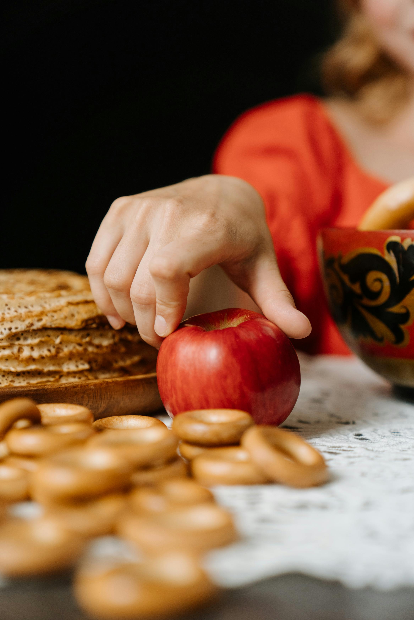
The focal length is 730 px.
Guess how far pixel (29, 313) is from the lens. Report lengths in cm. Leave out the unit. 42.9
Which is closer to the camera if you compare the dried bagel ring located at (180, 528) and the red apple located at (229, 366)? dried bagel ring
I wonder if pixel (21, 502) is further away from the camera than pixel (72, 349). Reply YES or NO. NO
